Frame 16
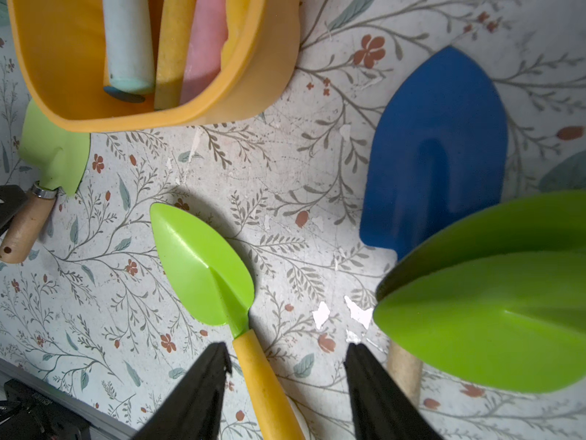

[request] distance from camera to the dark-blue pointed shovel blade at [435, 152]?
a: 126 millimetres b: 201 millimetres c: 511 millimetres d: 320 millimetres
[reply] a
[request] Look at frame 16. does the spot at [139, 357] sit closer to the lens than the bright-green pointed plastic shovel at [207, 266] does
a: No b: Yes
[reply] a
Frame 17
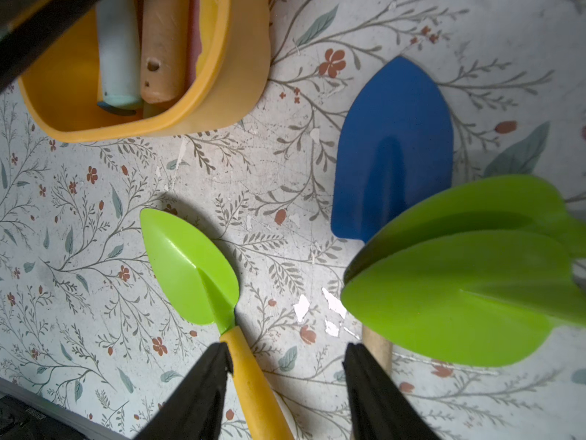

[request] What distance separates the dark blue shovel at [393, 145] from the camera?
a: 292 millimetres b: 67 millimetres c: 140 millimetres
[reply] c
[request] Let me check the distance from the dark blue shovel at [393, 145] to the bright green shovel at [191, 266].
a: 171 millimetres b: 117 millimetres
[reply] a
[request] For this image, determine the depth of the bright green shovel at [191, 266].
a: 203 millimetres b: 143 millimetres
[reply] a
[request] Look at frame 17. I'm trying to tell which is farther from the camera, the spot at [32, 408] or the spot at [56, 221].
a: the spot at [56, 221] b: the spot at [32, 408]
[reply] b
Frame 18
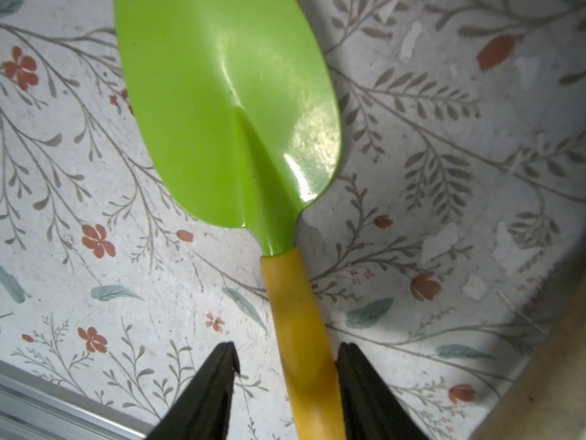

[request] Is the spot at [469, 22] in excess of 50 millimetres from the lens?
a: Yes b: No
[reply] a
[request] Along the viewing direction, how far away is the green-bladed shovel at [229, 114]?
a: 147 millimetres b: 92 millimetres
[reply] b
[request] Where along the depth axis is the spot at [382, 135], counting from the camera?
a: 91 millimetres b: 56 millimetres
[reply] a
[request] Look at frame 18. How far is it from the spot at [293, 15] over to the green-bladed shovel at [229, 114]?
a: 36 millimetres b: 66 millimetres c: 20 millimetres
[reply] a
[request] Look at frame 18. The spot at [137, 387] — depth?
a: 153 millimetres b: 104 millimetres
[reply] a
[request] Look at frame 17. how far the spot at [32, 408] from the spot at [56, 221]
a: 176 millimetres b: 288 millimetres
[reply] b
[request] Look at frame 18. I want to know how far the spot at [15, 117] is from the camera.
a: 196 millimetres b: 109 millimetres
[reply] b
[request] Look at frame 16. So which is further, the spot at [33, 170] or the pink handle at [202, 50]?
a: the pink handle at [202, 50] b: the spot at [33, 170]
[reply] b
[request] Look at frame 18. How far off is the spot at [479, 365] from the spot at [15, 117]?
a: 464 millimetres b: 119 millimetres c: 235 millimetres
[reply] c
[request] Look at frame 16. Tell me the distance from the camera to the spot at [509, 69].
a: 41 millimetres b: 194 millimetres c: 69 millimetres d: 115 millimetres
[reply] d
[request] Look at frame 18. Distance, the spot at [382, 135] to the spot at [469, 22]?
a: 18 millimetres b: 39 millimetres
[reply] b
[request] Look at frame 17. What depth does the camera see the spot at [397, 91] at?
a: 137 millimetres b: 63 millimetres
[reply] a
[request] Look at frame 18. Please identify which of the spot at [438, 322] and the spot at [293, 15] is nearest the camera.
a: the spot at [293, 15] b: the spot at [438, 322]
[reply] a
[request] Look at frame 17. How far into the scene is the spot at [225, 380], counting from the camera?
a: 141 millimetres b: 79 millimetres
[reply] b
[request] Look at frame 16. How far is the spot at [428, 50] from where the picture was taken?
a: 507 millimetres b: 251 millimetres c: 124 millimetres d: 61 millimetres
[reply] c
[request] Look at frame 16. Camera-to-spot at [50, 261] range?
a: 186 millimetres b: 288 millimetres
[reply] b
